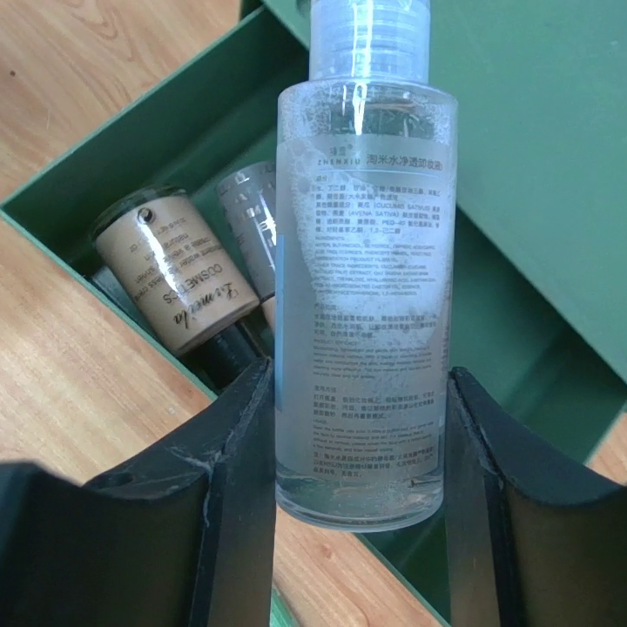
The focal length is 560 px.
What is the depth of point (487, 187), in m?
0.182
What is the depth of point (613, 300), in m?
0.191
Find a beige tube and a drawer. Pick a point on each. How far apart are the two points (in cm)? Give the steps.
Beige tube: at (178, 281), depth ≈ 18.4 cm
Drawer: at (603, 196), depth ≈ 19.7 cm
Gap across the image ≈ 14.8 cm
Depth gap = 19.7 - 18.4 = 1.3 cm
Total distance = sqrt(gap across the image^2 + depth gap^2) = sqrt(14.8^2 + 1.3^2) = 14.9 cm
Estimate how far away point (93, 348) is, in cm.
33.7
